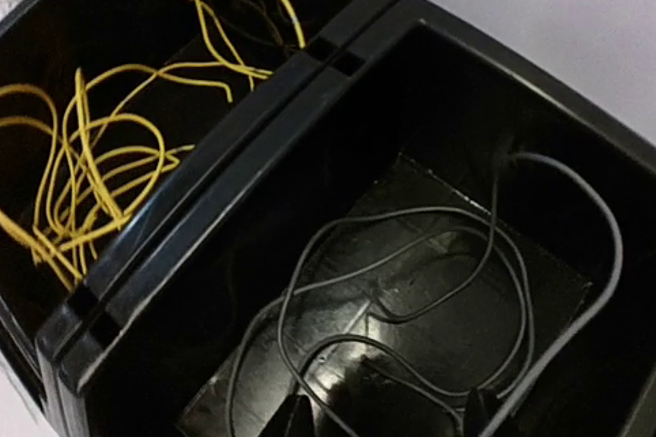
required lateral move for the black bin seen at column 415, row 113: Right.
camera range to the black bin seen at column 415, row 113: 6.5 inches.
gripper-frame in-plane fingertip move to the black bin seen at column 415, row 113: 0.4 inches right and 1.4 inches up.
